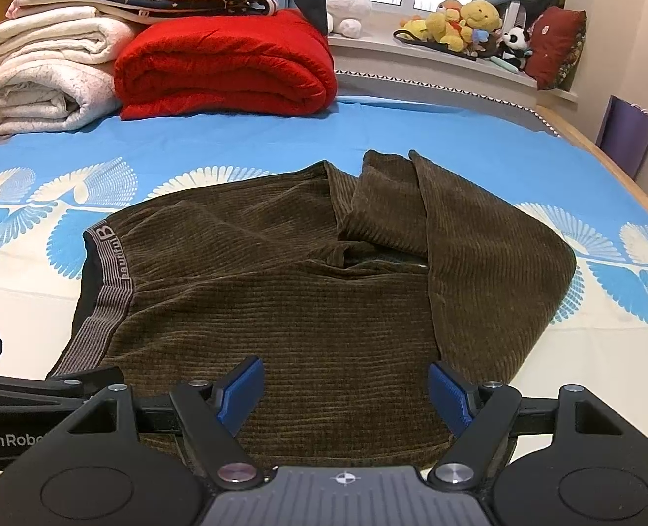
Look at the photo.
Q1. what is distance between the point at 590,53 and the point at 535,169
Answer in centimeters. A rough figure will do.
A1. 84

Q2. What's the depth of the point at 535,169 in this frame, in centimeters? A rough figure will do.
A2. 77

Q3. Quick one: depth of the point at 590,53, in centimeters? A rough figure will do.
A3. 99

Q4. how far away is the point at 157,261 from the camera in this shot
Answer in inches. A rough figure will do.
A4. 16

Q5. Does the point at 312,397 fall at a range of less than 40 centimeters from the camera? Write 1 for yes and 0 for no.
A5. 1

